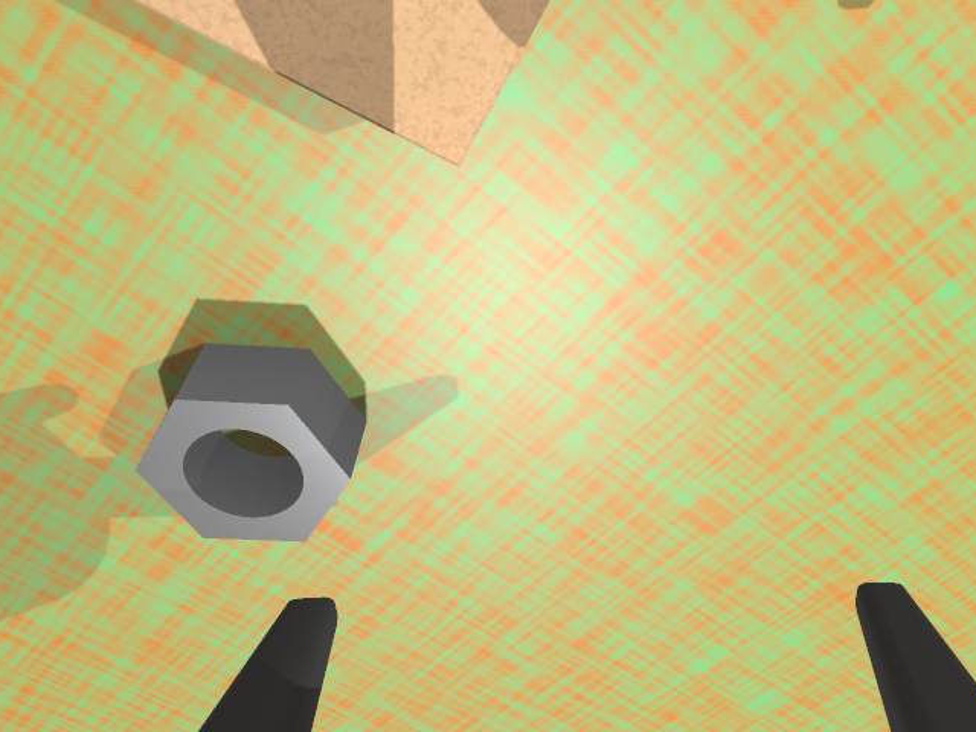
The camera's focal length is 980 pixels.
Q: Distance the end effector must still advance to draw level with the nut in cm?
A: 8.4 cm
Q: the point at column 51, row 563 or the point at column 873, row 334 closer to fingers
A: The point at column 873, row 334
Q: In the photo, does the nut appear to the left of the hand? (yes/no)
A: Yes
